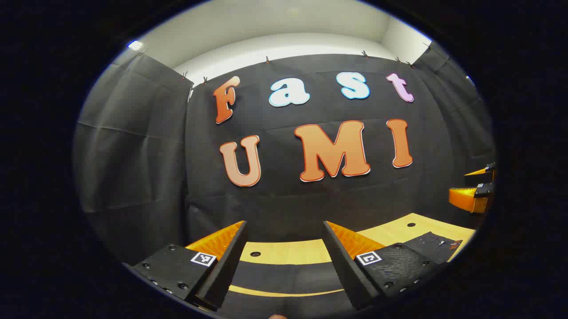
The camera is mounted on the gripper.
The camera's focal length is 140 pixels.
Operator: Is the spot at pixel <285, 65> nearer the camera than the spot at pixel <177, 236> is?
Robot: No.
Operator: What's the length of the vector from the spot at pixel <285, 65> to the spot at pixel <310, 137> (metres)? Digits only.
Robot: 0.609
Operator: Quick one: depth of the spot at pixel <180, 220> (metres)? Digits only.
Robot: 0.664
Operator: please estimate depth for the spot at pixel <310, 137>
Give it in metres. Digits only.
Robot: 0.721
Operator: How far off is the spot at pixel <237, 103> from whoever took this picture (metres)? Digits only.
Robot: 0.827
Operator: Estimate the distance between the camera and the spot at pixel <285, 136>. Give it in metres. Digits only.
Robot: 0.751
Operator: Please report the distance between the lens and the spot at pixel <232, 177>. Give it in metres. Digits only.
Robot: 0.808
